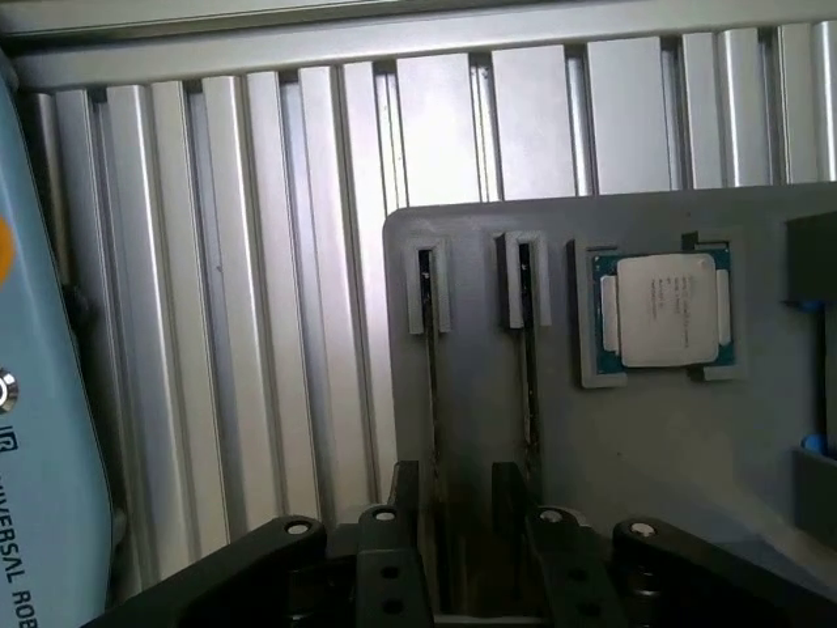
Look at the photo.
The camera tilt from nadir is 1 deg.
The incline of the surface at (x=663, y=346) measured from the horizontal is 2 deg.
